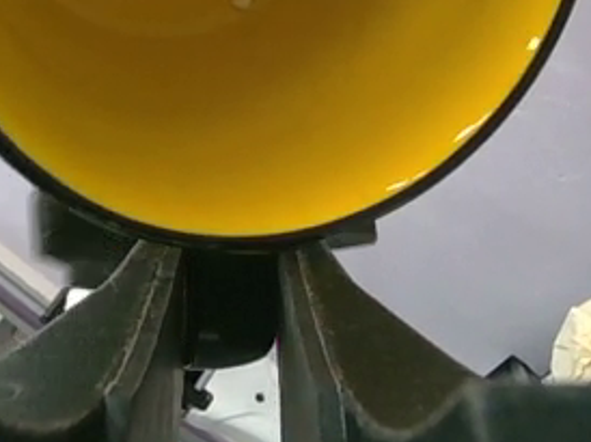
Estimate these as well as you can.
How far does the camera sit from the surface at (285, 236)? (in m)
0.120m
For this photo, is the surface at (583, 374) or the surface at (495, 33) closer to the camera?
the surface at (495, 33)
Estimate the true distance between the surface at (318, 365) and the surface at (495, 33). (in m)
0.067m
Range to the surface at (564, 143)? (in m)
0.828m
What depth does the camera see the surface at (147, 141) at? (in m)
0.136m
